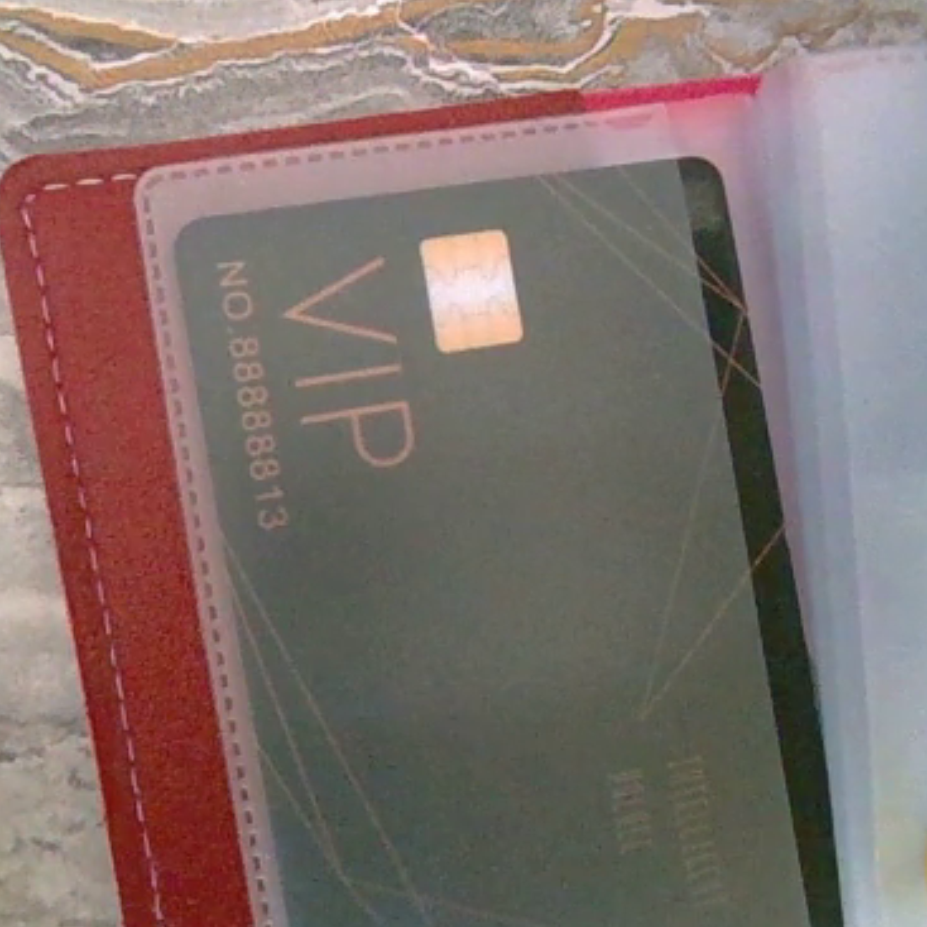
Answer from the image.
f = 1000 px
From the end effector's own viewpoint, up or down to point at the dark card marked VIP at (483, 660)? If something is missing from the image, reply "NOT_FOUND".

up

